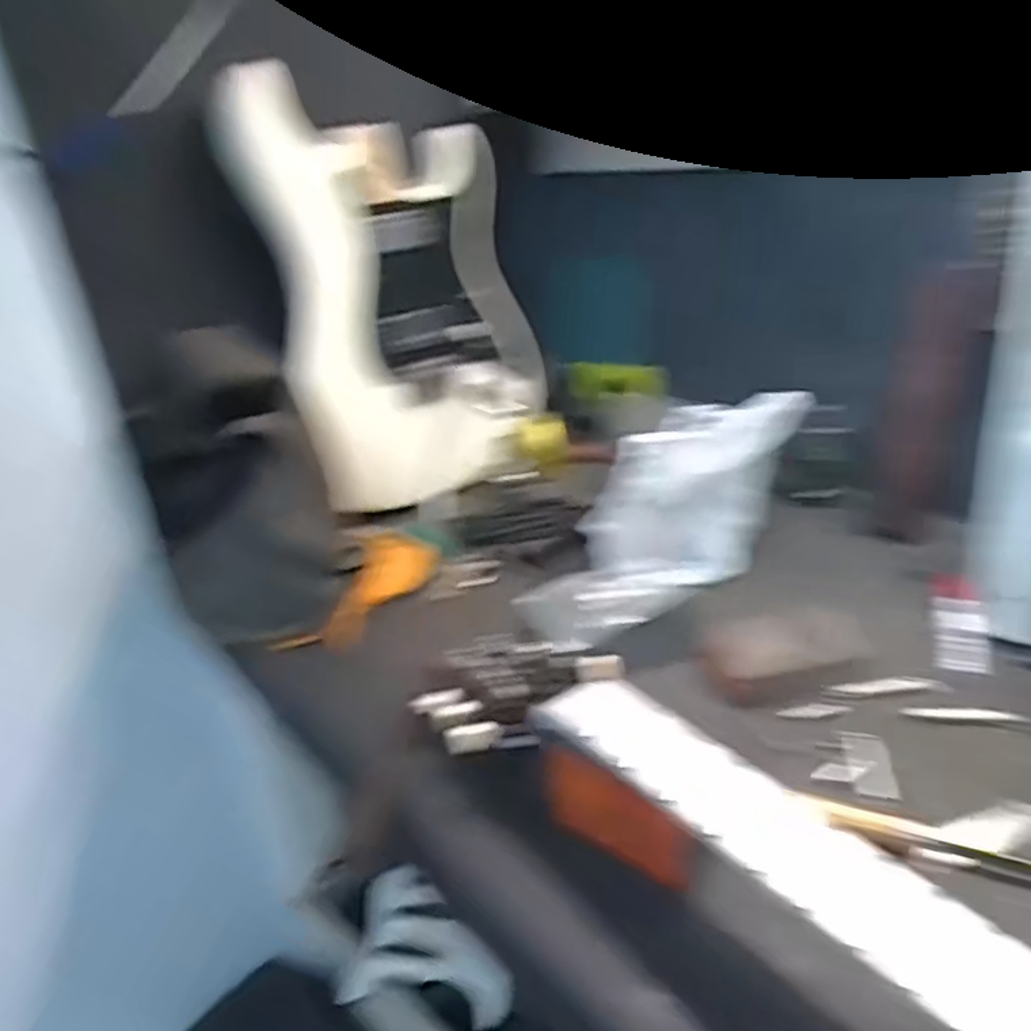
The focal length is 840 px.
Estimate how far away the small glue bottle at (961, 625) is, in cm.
64.2
